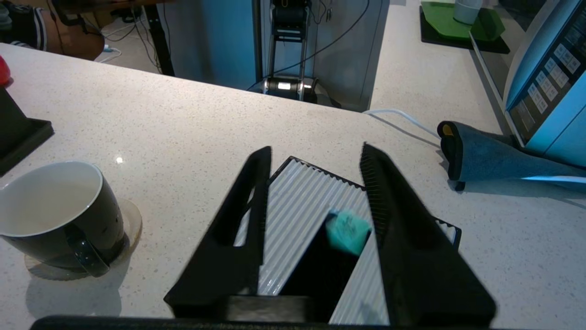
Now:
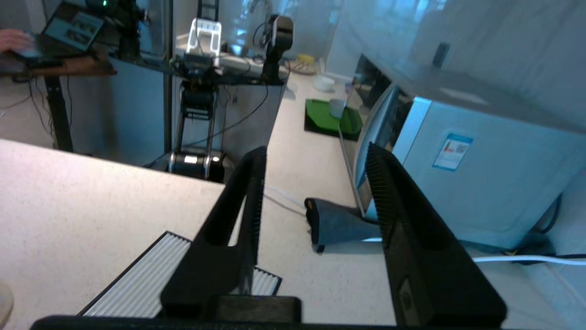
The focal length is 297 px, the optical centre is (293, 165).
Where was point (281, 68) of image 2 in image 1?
out of view
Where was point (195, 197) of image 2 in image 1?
[302, 121]
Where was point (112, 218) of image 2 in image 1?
[219, 142]
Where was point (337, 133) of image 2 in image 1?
[469, 42]
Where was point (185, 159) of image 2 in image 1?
[278, 86]
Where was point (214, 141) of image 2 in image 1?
[307, 66]
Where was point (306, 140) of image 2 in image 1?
[426, 53]
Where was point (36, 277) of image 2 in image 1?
[158, 199]
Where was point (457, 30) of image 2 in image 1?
out of view
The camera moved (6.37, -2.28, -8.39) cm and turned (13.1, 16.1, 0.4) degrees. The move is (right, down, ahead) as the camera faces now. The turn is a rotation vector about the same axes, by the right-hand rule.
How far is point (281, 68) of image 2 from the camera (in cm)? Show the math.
Match in image 1: out of view, so can't triangulate
Depth: about 155.4 cm
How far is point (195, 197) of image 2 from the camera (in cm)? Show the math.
Match in image 1: (302, 121)
Lens distortion: small
Without the rotation = (302, 121) rotated by (-13.1, -16.1, -0.4) degrees = (217, 190)
Parallax in x = 217 - 195 = 22 px
Pixels from centre = 217 - 293 = -76 px
Depth = (focal length * move right - pixels from centre * move ahead) / parallax = (297 * 6.37 - (-76) * (-8.39)) / 22 = (1891.89 - 637.64) / 22 = 1254.25 / 22 = 57.0 cm
